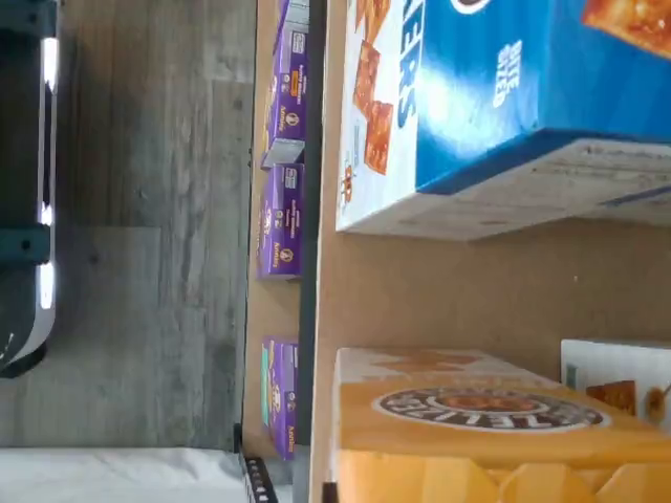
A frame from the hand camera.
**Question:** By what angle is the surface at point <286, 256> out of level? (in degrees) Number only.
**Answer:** 1

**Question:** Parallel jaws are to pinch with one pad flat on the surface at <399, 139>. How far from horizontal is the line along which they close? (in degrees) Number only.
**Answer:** 1

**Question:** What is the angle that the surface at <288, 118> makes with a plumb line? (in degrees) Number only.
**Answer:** 84

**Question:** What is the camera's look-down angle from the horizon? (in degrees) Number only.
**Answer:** 78

